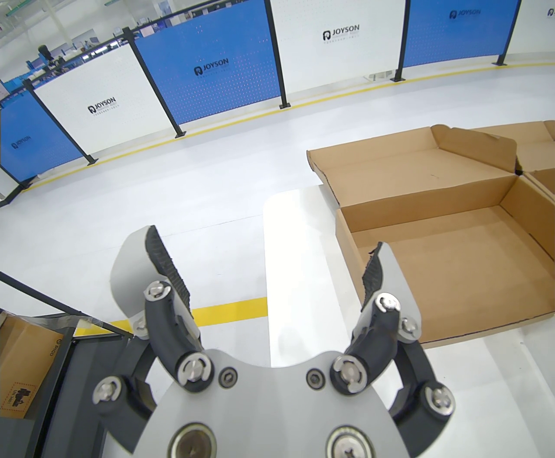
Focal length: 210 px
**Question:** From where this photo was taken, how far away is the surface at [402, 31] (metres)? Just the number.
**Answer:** 2.118

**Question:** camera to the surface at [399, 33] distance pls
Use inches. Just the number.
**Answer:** 84.0

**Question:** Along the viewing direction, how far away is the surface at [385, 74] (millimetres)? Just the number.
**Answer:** 2498

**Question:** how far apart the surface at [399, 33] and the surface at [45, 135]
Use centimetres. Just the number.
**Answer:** 471.1

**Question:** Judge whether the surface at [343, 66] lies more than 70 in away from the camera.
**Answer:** Yes.

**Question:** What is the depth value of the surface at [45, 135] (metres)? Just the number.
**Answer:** 2.639

